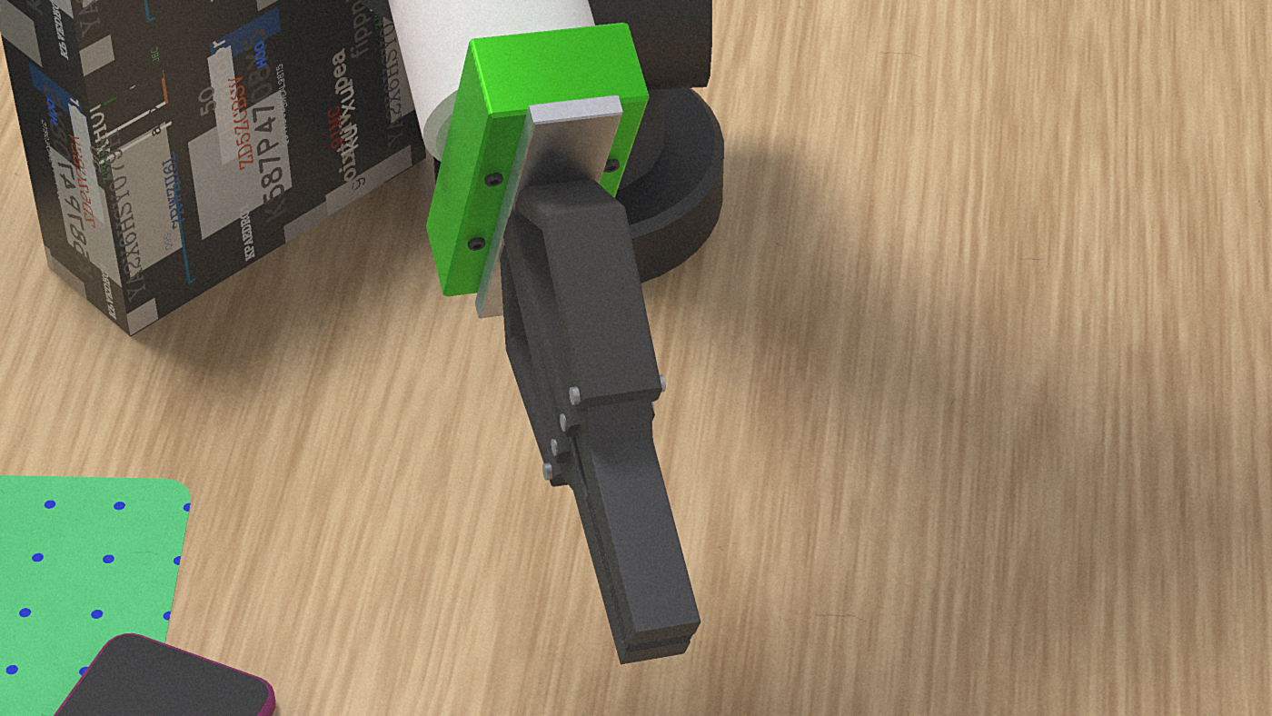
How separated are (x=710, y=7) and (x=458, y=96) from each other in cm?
35.4

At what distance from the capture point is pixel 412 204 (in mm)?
1212

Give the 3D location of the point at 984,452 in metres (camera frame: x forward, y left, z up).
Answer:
(1.111, -0.138, -0.038)

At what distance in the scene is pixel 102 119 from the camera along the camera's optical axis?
1.075 metres

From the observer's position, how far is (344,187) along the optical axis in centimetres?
120.3

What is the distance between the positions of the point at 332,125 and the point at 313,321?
0.083m

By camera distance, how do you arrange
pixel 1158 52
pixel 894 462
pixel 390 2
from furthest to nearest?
1. pixel 1158 52
2. pixel 894 462
3. pixel 390 2

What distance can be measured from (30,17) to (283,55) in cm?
10.9

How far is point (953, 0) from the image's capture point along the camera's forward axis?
4.304ft

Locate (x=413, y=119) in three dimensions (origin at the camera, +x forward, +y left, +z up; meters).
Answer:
(1.212, 0.096, 0.103)

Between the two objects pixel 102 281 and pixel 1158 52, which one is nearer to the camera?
pixel 102 281

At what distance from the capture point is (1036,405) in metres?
1.129

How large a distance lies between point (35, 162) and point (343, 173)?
133mm

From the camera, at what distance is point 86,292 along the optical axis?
1.165m

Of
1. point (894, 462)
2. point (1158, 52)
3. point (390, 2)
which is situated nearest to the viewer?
point (390, 2)

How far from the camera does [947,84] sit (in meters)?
1.269

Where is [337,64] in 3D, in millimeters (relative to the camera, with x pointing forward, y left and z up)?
(1156, 123, 121)

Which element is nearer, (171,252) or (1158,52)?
(171,252)

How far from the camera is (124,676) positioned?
1.021 m

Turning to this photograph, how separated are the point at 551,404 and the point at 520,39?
9.6cm

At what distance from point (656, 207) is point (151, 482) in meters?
0.235

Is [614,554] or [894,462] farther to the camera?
[894,462]

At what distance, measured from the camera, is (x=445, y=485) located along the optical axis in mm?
1098
